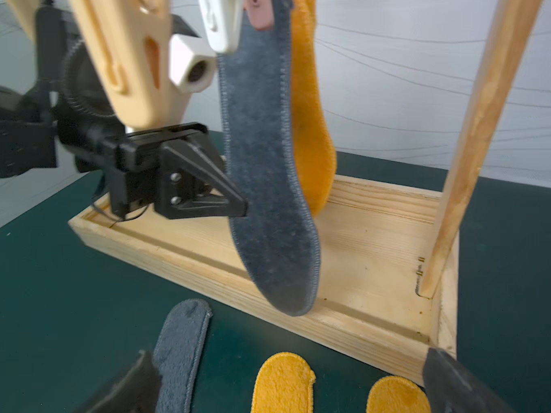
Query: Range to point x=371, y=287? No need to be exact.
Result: 14 inches
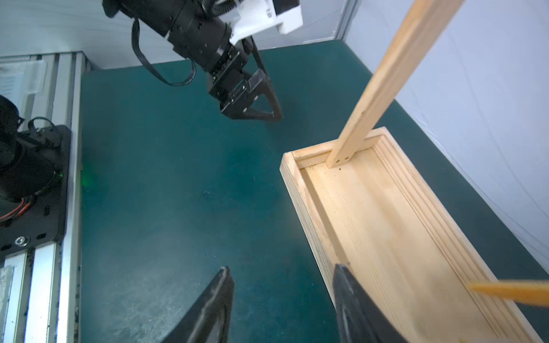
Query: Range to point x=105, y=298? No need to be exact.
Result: 10 inches
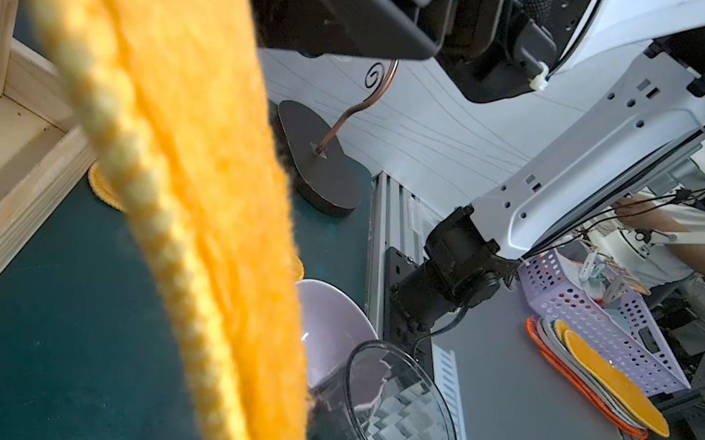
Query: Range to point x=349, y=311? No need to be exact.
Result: 16 inches
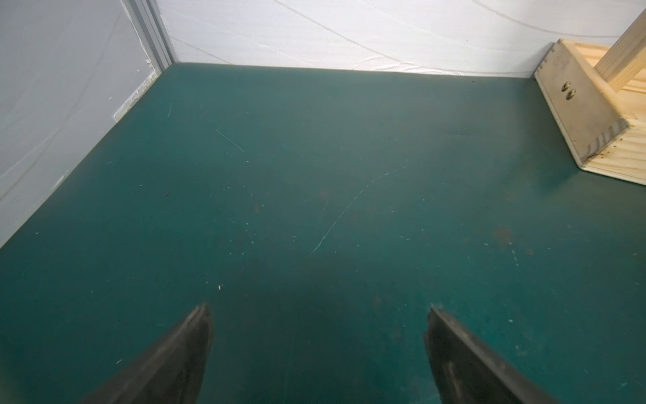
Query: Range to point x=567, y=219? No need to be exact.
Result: 8 inches
